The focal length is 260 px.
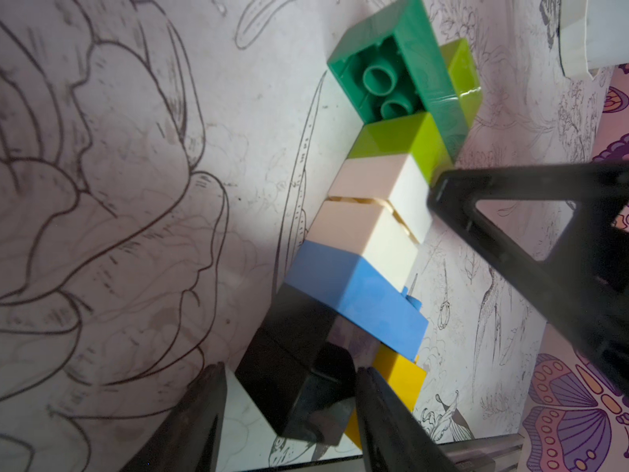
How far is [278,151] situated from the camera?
0.100 metres

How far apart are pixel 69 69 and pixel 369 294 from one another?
104mm

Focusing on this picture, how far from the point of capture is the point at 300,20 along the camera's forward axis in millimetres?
98

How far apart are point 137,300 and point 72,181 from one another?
3.5 centimetres

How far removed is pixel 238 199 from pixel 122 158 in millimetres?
36

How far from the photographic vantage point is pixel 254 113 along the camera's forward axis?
0.092 meters

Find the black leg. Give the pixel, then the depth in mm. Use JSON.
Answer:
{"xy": [285, 391], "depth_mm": 85}

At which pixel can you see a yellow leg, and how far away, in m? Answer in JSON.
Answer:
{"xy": [400, 375], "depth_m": 0.112}

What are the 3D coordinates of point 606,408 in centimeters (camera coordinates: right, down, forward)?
(44.8, 24.9, 45.6)

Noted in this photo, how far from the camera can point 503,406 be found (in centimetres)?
38.3

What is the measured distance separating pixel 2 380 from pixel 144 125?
70 mm

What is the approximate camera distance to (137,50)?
0.067 metres

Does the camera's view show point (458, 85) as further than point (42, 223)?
Yes

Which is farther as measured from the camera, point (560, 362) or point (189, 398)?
point (560, 362)

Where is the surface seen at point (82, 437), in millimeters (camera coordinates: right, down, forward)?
(-67, 55, 72)

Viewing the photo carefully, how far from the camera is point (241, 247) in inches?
3.77

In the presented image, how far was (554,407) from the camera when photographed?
491 millimetres

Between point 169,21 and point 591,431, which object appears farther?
point 591,431

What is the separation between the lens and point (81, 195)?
0.064m
